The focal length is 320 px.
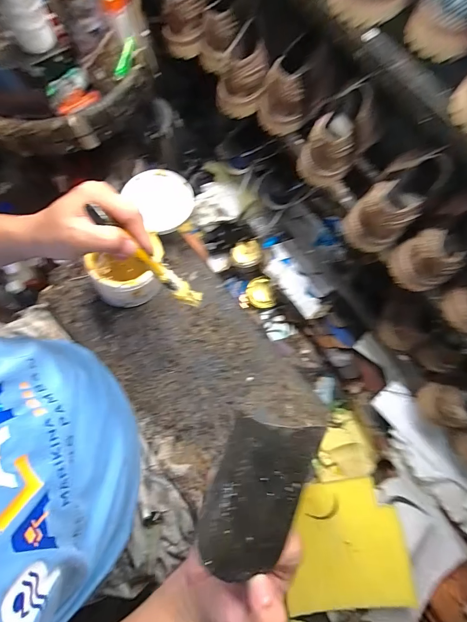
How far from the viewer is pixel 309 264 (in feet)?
3.064

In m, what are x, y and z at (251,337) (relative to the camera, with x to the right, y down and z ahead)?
(0.029, 0.043, 0.536)

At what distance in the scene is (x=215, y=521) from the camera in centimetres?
25.2

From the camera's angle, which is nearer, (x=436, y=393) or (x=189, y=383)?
(x=189, y=383)

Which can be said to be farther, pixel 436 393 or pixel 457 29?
pixel 436 393

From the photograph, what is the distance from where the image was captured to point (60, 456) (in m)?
0.288

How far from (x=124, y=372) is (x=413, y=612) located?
0.865 meters

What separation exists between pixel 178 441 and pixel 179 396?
0.062 metres

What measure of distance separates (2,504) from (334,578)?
2.457 feet

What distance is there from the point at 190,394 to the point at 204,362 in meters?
0.054

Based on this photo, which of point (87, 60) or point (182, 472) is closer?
point (182, 472)

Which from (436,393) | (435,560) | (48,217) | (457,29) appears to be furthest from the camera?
(435,560)

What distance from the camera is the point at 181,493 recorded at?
1.461ft

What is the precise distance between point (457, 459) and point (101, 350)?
0.801 metres

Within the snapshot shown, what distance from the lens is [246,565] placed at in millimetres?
250

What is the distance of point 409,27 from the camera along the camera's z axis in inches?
14.61

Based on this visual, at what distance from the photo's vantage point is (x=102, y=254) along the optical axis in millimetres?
491

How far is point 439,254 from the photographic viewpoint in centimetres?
45.4

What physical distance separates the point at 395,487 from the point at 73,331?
828 mm

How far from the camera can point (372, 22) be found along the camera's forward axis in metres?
0.379

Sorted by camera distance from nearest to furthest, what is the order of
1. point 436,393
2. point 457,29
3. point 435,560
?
point 457,29 → point 436,393 → point 435,560

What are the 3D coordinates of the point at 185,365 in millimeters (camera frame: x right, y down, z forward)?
(-74, 83, 496)

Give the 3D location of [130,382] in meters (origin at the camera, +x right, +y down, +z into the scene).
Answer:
(-0.152, 0.104, 0.473)
